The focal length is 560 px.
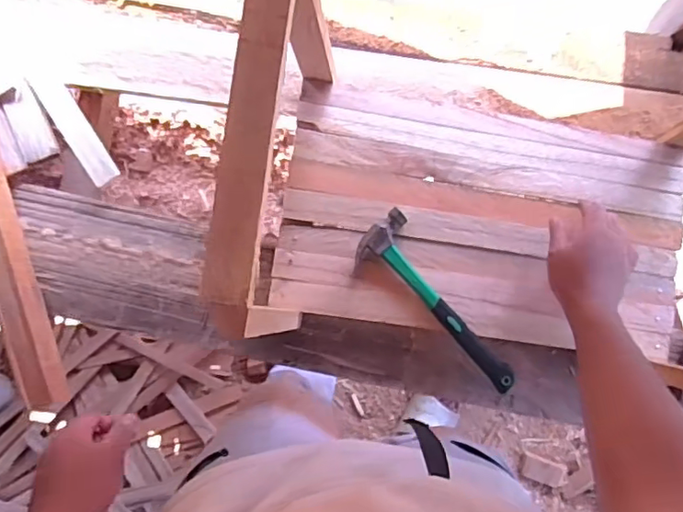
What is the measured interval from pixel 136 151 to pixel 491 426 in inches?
38.71

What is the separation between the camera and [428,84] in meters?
0.762

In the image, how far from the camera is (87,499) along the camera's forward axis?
1.747 feet

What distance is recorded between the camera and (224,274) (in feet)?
1.484

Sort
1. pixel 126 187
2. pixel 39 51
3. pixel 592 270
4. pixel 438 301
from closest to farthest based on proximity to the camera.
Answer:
pixel 592 270
pixel 438 301
pixel 39 51
pixel 126 187

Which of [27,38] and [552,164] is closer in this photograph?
[552,164]

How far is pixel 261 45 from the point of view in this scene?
18.43 inches

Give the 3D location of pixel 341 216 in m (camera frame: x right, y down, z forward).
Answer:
(0.005, -0.049, 0.731)

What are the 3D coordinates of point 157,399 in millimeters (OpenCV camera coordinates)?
(-416, 339, 1379)

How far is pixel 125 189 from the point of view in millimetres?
1167

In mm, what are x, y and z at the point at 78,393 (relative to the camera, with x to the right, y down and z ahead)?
(-587, 322, 1388)

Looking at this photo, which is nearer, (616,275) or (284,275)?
(616,275)

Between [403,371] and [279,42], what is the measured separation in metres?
0.431

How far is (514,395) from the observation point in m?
0.697

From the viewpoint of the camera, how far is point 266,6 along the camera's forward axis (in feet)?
1.549

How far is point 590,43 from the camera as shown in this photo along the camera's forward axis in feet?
2.460

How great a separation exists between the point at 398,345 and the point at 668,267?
36.9cm

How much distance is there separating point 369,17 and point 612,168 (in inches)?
14.96

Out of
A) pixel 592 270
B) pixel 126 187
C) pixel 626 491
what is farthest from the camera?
pixel 126 187

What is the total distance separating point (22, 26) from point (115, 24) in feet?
0.333

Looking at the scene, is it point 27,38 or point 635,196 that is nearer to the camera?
point 635,196

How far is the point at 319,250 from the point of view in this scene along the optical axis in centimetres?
71.9

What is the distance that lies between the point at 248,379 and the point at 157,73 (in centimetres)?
78.6
